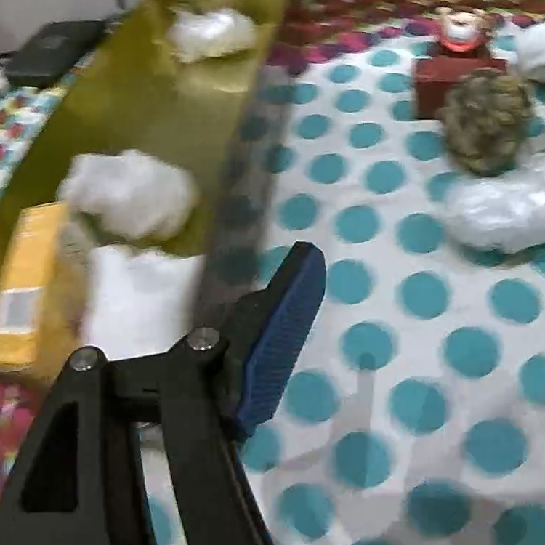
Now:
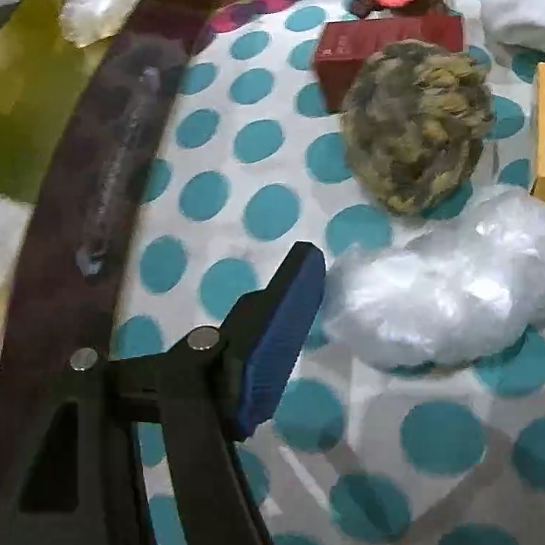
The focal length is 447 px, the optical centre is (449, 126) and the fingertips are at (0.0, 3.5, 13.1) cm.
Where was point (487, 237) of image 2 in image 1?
[541, 173]
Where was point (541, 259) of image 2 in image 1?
out of view
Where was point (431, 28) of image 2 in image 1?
[488, 65]
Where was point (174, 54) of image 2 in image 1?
[278, 76]
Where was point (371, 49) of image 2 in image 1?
[454, 75]
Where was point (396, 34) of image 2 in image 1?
[466, 68]
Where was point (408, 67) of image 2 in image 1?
[488, 81]
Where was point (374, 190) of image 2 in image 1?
[462, 156]
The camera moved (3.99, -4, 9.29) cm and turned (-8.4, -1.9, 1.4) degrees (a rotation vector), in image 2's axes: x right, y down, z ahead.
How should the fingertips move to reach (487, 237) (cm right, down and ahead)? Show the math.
In image 1: (541, 173)
Lens distortion: small
Corrected for the turn = (541, 173) rotated by (8.4, 1.9, -1.4) degrees = (556, 105)
Shift in y = 105 - 237 = -132 px
Pixels from centre = 105 - 126 = -21 px
Depth = (focal length * move down - pixels from centre * move ahead) / shift = (447 * (-4) - (-21) * 9.29) / (-132) = (-1788 - (-195.09)) / (-132) = -1592.91 / (-132) = 12.1 cm
Right of the camera = (x - centre x) * depth / focal length = (487 - 449) * 12.1 / 447 = 1.0 cm
Down from the camera = (y - centre y) * depth / focal length = (237 - 126) * 12.1 / 447 = 3.0 cm
From the fingertips = (right, down, depth) - fingertips = (1.0, 3.0, 12.1) - (0.0, 3.5, 13.1) = (1.0, -0.5, -1.0) cm
Between the fingers? yes
